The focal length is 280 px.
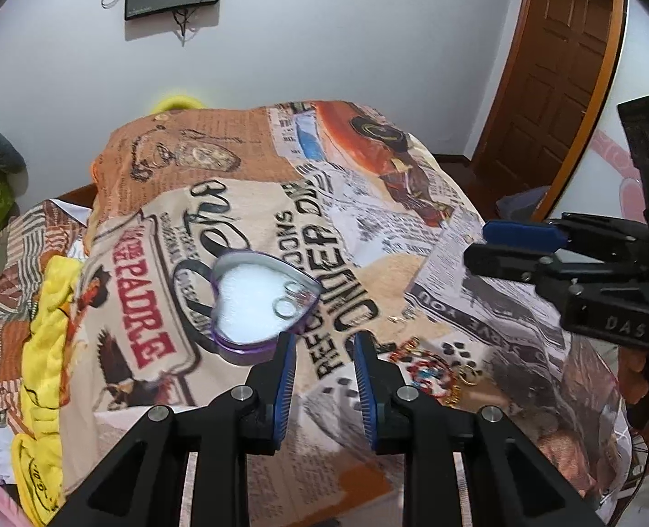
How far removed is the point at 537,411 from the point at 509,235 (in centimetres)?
14.2

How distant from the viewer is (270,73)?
3.587 ft

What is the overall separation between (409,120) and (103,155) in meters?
1.727

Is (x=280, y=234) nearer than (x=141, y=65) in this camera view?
Yes

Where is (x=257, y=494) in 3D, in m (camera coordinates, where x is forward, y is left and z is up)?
(0.129, 0.043, -0.146)

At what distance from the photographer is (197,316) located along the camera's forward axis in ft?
0.764

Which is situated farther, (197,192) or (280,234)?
(197,192)

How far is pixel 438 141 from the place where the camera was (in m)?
1.849

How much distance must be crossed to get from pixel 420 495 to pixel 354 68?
5.276ft

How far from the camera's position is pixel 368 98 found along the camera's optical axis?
139.0cm

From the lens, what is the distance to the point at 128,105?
34.61 inches

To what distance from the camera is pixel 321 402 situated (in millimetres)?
179

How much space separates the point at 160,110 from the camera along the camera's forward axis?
978 millimetres

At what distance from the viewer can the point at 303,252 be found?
309 millimetres

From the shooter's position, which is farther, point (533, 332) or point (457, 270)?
point (457, 270)

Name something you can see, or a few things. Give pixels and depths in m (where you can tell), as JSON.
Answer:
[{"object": "purple heart-shaped tin", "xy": [244, 295], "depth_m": 0.237}, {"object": "yellow cloth", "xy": [47, 340]}, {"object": "wooden door", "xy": [553, 90]}, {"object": "red beaded bracelet", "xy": [430, 377]}, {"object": "gold ring", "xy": [464, 374]}]

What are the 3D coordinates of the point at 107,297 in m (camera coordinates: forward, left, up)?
(0.210, 0.210, -0.032)

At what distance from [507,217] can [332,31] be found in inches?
57.04
